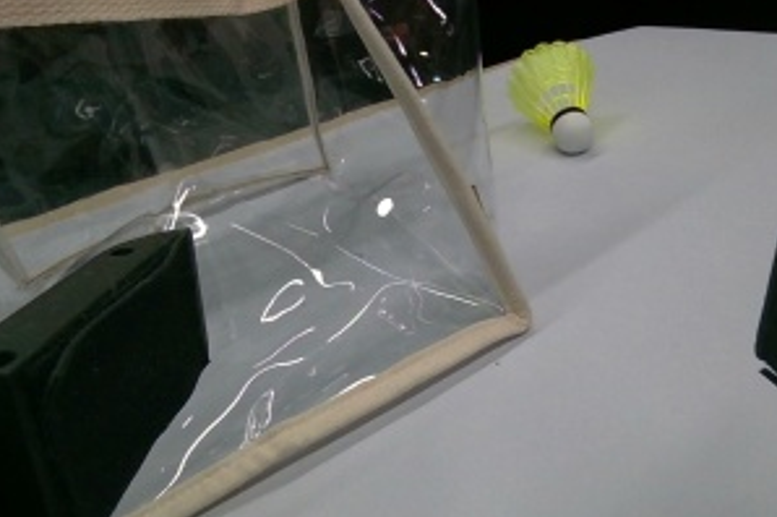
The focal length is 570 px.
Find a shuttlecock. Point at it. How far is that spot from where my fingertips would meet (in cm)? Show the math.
Where the fingertips would meet: pixel (491, 285), depth ≈ 11.4 cm
Shuttlecock: pixel (551, 71), depth ≈ 39.2 cm
Forward = object depth − fingertip depth = 39.2 − 11.4 = 27.8 cm
Right of the fingertips ≈ 6.5 cm
Down from the fingertips ≈ -13.0 cm
Straight-line distance = √(forward² + right² + down²) = √(27.8² + 6.5² + (-13.0)²) = 31.4 cm
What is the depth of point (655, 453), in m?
0.171
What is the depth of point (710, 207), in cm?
29.4
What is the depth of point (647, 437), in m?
0.176
